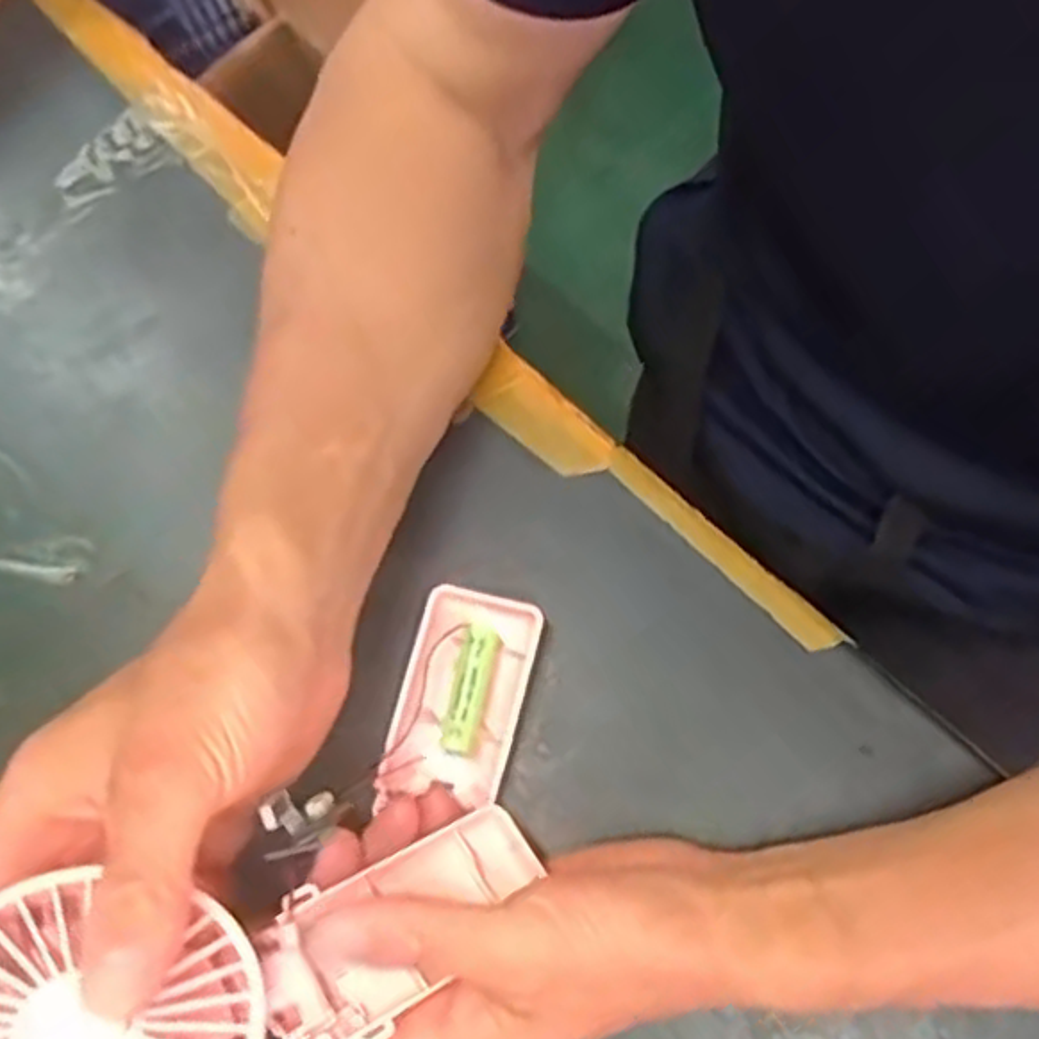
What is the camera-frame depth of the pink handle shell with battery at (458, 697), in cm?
39.8
